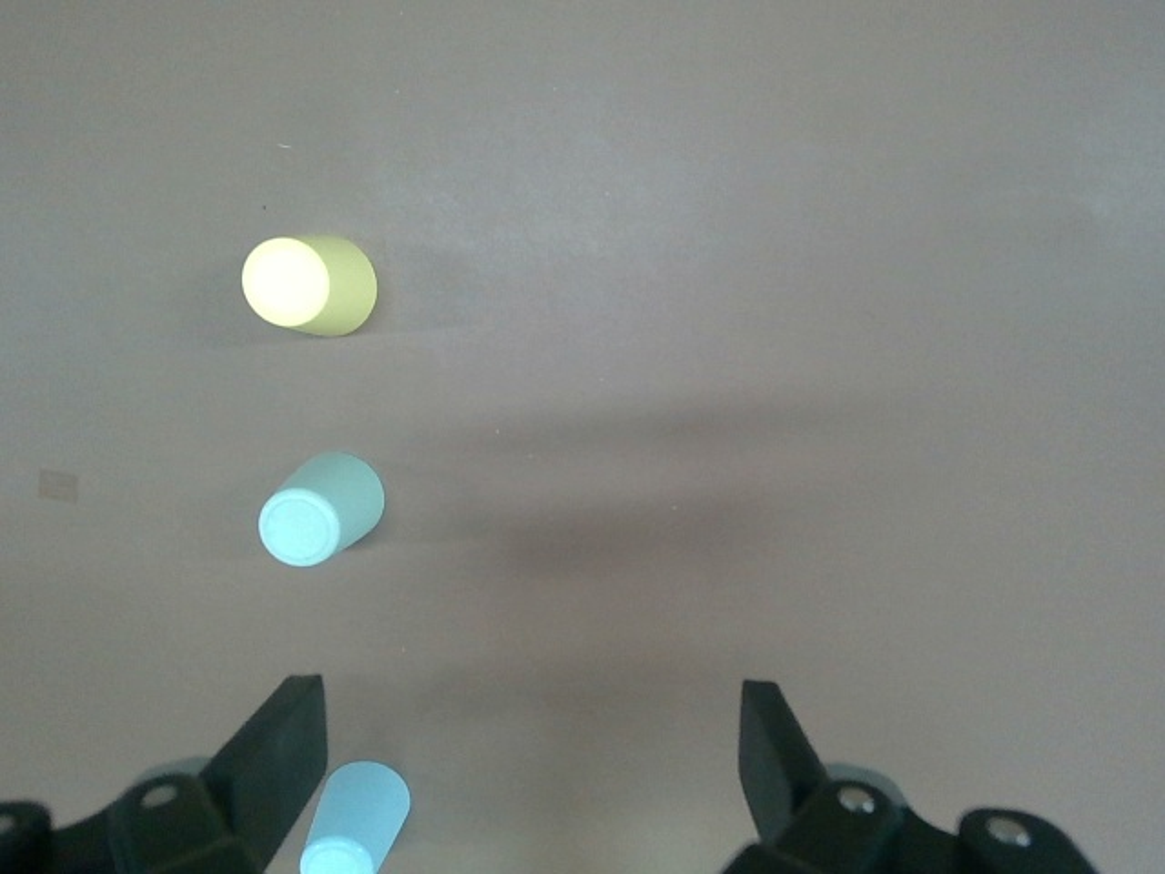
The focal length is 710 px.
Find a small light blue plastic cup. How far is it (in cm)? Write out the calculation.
Location: (355, 820)
Edge pixels: (315, 809), (398, 837)
Span in the image = √((398 − 315)² + (837 − 809)²) = 88 px
Actual span ≈ 7.1 cm
Depth = focal length × actual span ÷ span in the image = 710 × 7.1 ÷ 88 = 57.3 cm
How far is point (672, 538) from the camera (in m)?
0.575
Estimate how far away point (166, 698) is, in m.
0.593
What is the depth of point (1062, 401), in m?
0.560
